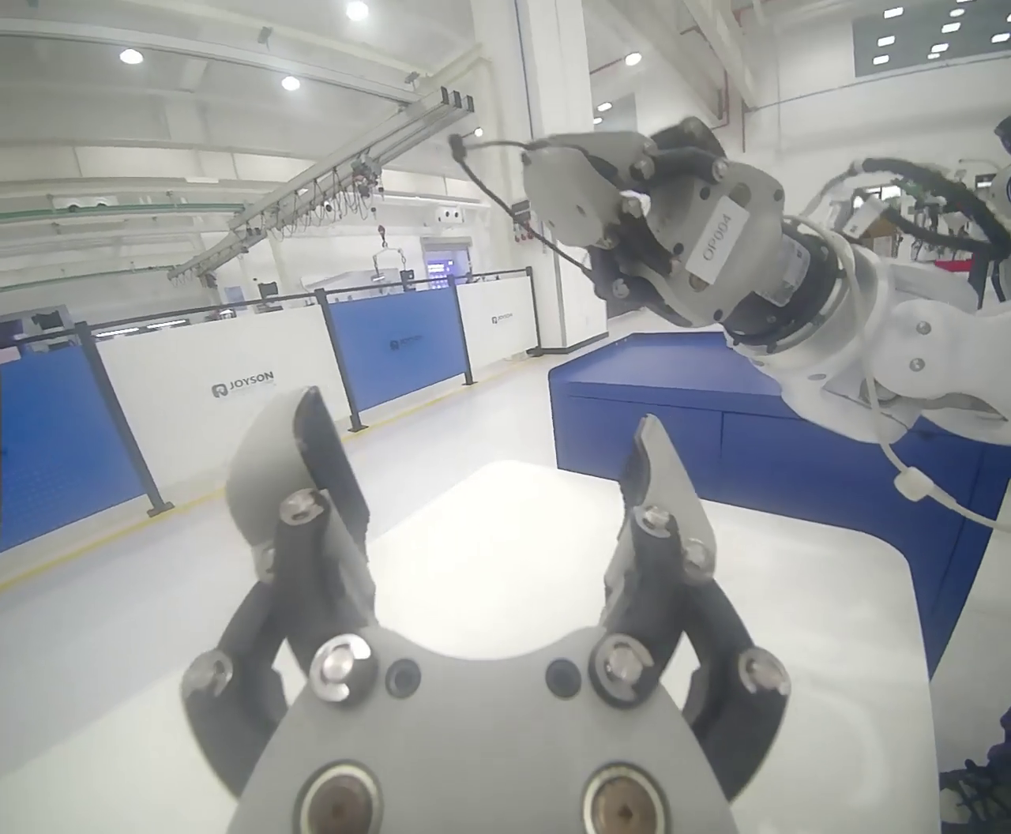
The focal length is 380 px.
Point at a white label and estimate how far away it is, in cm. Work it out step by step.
Position in the image: (724, 227)
Endpoints: (699, 277), (736, 204)
Span in pixels = sqrt((736 - 699)^2 + (277 - 204)^2) = 82 px
Real span: about 3.6 cm
Depth = focal length * real span / span in pixels = 380 * 3.6 / 82 = 16.7 cm
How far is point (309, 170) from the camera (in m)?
4.679
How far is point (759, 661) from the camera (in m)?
0.067
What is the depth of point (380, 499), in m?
2.090
